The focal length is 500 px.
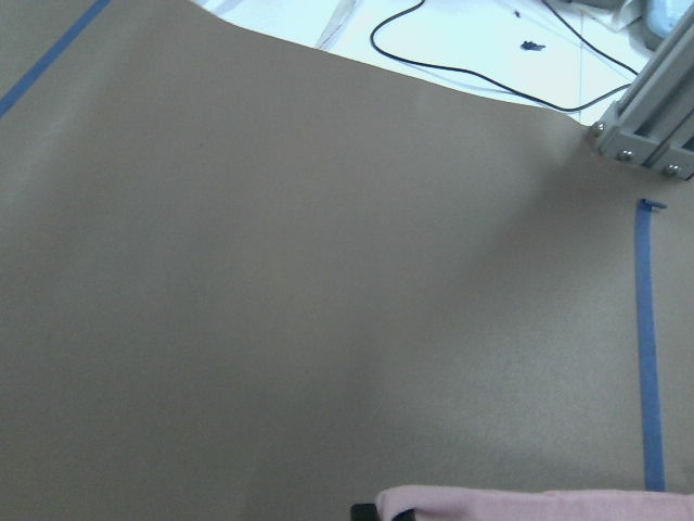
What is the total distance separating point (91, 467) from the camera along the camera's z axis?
0.211 metres

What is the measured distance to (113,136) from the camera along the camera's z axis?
304mm

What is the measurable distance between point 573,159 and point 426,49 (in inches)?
11.12

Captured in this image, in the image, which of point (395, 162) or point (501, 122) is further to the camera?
point (501, 122)

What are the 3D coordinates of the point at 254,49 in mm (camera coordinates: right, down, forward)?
(-67, -153, 361)

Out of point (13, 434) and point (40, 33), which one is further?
point (40, 33)

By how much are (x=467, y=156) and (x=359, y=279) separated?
122mm

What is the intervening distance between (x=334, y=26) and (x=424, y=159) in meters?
0.298

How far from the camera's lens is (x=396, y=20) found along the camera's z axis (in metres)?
0.581

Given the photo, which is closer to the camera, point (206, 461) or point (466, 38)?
point (206, 461)

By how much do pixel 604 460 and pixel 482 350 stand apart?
75 mm

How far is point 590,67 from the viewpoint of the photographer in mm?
582

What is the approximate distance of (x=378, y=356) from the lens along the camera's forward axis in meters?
0.253

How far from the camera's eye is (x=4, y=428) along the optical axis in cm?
21.4

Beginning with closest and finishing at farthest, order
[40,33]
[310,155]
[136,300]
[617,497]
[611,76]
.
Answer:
1. [617,497]
2. [136,300]
3. [310,155]
4. [40,33]
5. [611,76]

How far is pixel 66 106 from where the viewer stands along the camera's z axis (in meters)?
0.312

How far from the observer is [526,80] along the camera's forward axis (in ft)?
1.819

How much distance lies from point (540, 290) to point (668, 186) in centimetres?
13.8

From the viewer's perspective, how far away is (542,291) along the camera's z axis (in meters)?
0.285

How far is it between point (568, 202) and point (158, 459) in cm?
27.6

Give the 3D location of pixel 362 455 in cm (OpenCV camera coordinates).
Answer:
(0.7, 8.6, 22.7)

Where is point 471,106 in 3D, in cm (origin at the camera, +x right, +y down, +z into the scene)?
(8.8, -11.1, 35.9)

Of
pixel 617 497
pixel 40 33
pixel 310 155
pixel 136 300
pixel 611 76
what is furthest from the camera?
pixel 611 76
